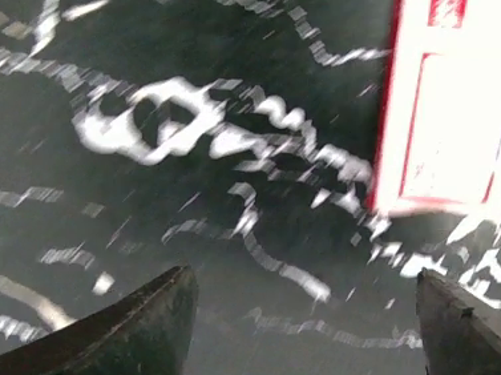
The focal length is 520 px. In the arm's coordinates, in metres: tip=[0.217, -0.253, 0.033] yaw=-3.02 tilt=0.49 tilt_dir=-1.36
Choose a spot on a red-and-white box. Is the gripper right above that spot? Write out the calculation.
Red-and-white box: pixel (477, 0)
Where the gripper would land: (307, 243)
Offset right in the picture: about 0.042 m
Offset up in the picture: about 0.074 m
Picture right, in the arm's axes = (cos(yaw), sin(yaw)) = (cos(-3.02), sin(-3.02)) = (-0.993, -0.121)
Picture up, in the arm's axes = (-sin(yaw), cos(yaw)) = (0.121, -0.993)
Move = offset right * picture right + offset up * picture up = 0.042 * (-0.993, -0.121) + 0.074 * (0.121, -0.993) = (-0.033, -0.079) m
Goal = tip + move = (0.217, -0.253) + (-0.033, -0.079) = (0.184, -0.332) m
Length of the move = sqrt((-0.033)^2 + (-0.079)^2) = 0.086 m
Lined up (within 0.02 m)? 0.086 >= 0.02, so no
